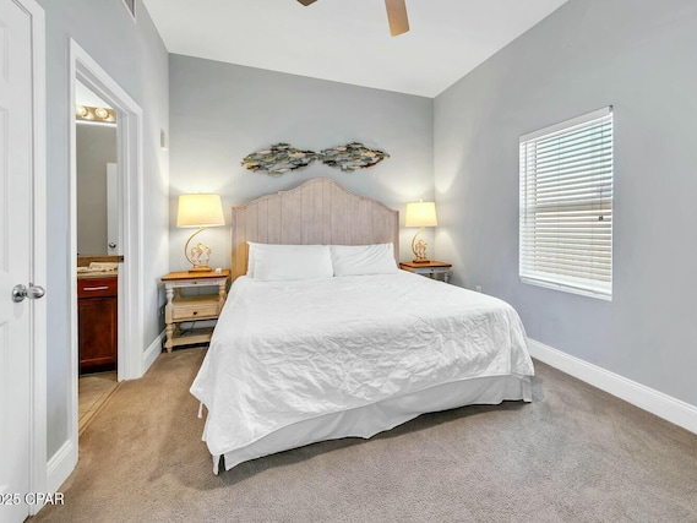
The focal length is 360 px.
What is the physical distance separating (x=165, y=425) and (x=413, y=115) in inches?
164

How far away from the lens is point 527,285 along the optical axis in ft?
10.4

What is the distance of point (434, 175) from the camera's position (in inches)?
183

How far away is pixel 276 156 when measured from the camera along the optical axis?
4.00 meters

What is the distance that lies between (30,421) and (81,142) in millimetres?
3051

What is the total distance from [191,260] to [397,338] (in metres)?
2.63

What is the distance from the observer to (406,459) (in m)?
1.77

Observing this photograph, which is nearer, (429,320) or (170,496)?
(170,496)

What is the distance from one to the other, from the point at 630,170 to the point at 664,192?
271mm

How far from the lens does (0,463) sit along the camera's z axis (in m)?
1.33

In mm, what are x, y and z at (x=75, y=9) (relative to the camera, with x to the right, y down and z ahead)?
(-1338, -1242, 1824)

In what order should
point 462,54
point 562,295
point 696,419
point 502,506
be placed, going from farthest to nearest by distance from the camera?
point 462,54 > point 562,295 > point 696,419 > point 502,506

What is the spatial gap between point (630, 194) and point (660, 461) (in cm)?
158

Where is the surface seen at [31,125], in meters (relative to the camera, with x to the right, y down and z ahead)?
(-1.26, -0.54, 1.49)

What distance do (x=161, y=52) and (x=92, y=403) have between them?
3053 mm

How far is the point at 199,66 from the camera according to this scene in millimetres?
3780

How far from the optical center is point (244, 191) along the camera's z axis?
3.98 meters

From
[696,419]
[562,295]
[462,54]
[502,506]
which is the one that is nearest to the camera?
[502,506]

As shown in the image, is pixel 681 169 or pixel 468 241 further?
pixel 468 241

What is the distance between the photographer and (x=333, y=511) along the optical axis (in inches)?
58.0

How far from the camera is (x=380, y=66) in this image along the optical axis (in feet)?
12.5

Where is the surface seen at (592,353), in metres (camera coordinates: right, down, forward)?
(1.82, 0.69, 2.57)

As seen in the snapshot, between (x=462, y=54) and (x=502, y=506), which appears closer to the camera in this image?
(x=502, y=506)
